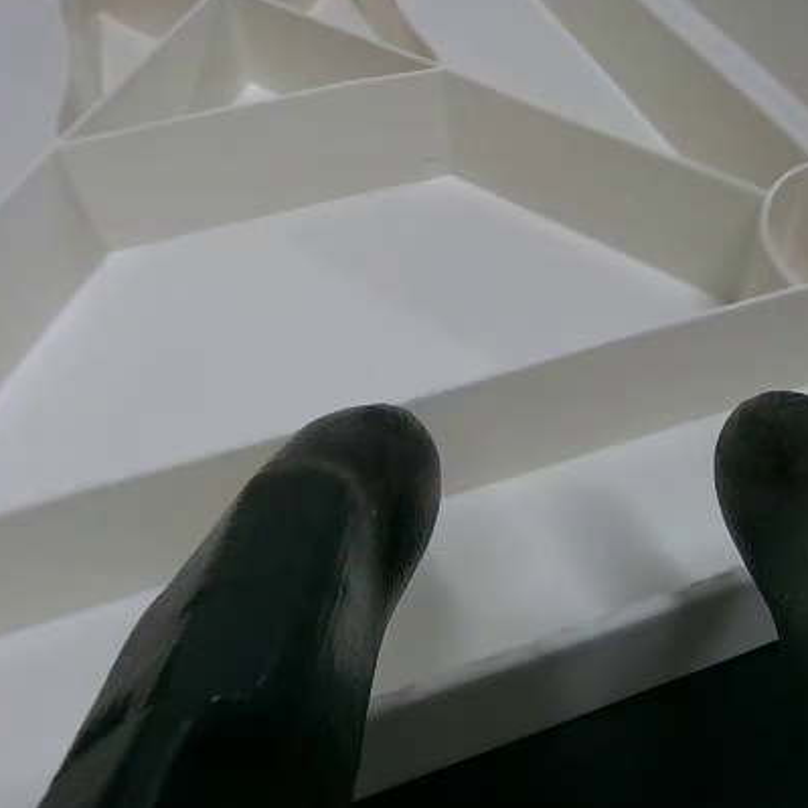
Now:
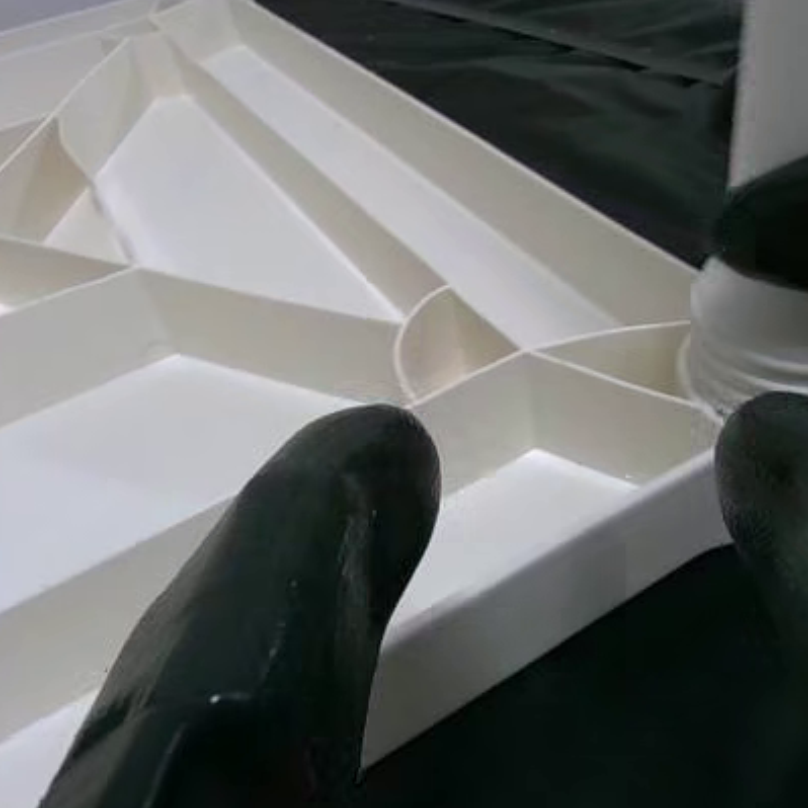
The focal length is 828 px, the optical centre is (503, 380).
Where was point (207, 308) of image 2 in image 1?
[512, 132]
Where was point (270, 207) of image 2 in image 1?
[545, 31]
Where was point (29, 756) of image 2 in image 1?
hidden
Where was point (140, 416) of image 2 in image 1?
[417, 237]
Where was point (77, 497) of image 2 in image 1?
[354, 313]
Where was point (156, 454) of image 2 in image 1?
[437, 284]
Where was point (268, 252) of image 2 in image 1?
[546, 81]
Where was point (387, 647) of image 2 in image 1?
on the gripper
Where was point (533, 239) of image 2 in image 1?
out of view
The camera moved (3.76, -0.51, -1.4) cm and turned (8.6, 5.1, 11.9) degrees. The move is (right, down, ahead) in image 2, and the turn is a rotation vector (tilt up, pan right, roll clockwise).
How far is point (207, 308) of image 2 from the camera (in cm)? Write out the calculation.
Same point in image 1: (512, 132)
Lens distortion: small
Without the rotation = (512, 132) rotated by (-8.6, -5.1, -11.9) degrees = (402, 272)
Parallax in x = 402 − 207 = 195 px
Pixels from centre = 402 − 503 = -101 px
Depth = (focal length × move right − pixels from centre × move ahead) / parallax = (828 × 3.76 − (-101) × (-1.4)) / 195 = (3113.28 − 141.4) / 195 = 2971.88 / 195 = 15.2 cm
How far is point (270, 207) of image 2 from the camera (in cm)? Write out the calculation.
Same point in image 1: (545, 31)
Lens distortion: small
Without the rotation = (545, 31) rotated by (-8.6, -5.1, -11.9) degrees = (414, 174)
Parallax in x = 414 − 270 = 144 px
Pixels from centre = 414 − 503 = -89 px
Depth = (focal length × move right − pixels from centre × move ahead) / parallax = (828 × 3.76 − (-89) × (-1.4)) / 144 = (3113.28 − 124.6) / 144 = 2988.68 / 144 = 20.8 cm
